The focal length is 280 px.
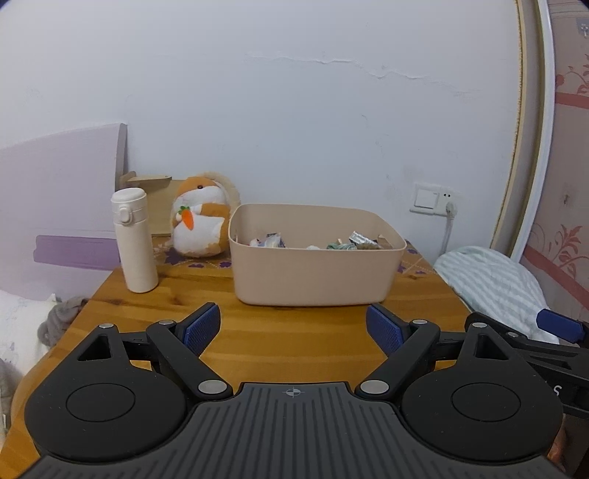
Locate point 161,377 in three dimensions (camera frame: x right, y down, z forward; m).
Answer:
(-0.035, 0.036, 0.060)

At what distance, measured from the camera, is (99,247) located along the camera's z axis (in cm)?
59.9

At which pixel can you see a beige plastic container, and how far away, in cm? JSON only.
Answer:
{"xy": [317, 273], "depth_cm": 41.3}

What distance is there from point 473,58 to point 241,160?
2.473 feet

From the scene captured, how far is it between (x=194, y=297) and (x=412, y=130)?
0.658 metres

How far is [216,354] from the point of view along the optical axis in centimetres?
34.5

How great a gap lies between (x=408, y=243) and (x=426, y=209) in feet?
0.382

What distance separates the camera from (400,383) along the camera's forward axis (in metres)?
0.062

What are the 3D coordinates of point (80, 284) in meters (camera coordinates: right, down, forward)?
(-0.630, 0.127, 0.624)

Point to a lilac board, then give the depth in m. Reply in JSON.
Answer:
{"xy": [63, 173], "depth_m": 0.543}

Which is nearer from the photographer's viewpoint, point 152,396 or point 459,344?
point 152,396

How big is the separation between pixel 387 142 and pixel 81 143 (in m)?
0.819

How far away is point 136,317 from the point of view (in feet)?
1.256

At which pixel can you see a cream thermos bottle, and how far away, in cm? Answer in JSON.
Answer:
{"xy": [133, 240], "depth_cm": 39.5}

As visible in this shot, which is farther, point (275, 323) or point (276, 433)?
point (275, 323)

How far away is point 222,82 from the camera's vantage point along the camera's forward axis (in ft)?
1.857

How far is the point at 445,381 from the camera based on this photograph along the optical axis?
0.187 ft

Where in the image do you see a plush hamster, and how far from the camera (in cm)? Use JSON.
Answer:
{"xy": [201, 219], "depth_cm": 52.0}

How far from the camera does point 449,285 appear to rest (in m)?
0.574

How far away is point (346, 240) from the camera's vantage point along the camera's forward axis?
0.615m

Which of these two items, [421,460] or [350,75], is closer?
[421,460]

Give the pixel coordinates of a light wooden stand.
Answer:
[147,184]

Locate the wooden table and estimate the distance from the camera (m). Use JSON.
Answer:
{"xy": [295, 332], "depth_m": 0.404}
